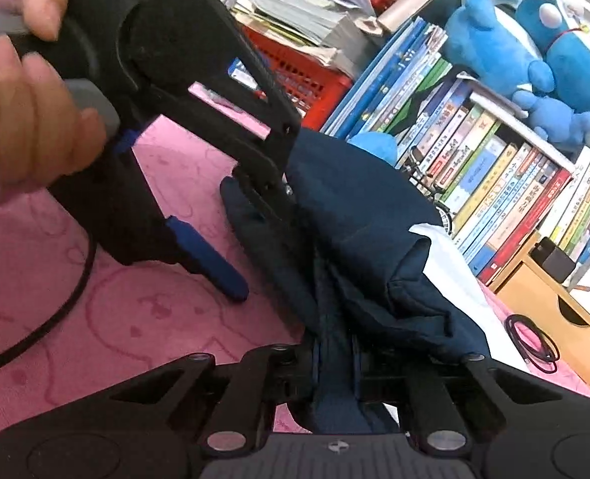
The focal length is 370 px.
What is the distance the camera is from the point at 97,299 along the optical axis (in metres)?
0.158

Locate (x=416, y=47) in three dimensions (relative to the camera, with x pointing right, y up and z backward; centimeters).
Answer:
(17.6, 29.4, -49.4)

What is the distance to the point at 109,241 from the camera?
0.177m

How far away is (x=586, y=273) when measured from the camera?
0.428 meters

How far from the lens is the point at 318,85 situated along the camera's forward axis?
560 mm

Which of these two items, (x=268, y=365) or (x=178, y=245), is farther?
(x=178, y=245)

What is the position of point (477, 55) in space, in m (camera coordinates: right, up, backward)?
(0.271, 0.287, -0.475)

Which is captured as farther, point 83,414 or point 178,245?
point 178,245

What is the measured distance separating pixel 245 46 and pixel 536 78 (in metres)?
0.531

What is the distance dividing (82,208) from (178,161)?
16.4cm

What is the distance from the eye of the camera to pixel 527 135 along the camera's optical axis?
463mm

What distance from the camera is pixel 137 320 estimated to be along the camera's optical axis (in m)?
0.163

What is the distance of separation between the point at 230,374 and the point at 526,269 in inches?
20.36

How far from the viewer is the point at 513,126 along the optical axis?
473mm

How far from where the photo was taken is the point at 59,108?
93 millimetres

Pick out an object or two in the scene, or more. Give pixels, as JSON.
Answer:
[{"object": "navy garment", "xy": [359, 248]}]

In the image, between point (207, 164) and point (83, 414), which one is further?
point (207, 164)

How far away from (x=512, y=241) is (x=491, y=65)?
10.82 inches
